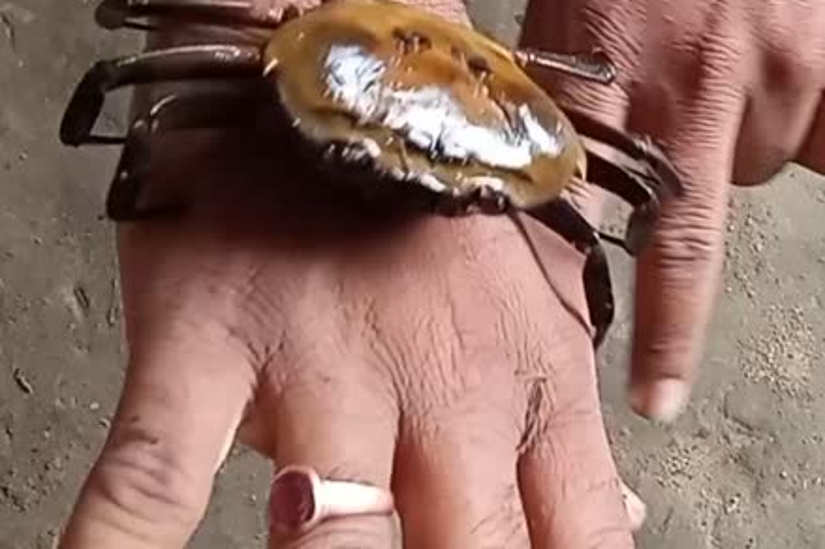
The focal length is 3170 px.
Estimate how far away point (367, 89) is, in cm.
54.3
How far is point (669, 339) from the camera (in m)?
0.619
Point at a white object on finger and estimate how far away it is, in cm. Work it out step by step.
Position in the image: (320, 501)
Endpoints: (267, 502), (391, 499)
Apparent size = √((391 - 267)² + (502 - 499)²) = 124 px
Real size ≈ 2.1 cm
Distance = focal length · real size / apparent size = 3170 · 2.1 / 124 = 53.7 cm
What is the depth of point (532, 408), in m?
0.574
